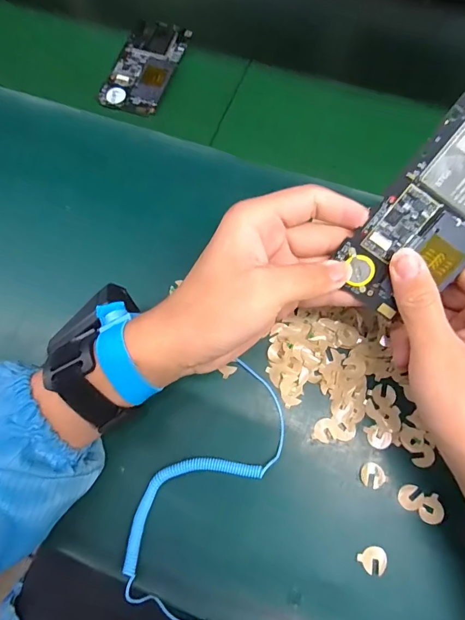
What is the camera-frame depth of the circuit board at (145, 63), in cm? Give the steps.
Edges: (164, 23), (121, 110)
True size parallel to the image plane ~ 10.5 cm
Apparent size = sqrt((164 - 121)**2 + (110 - 23)**2) = 97 px
Focal length ~ 390 px
Depth = focal length * true size / apparent size = 390 * 10.5 / 97 = 42.2 cm
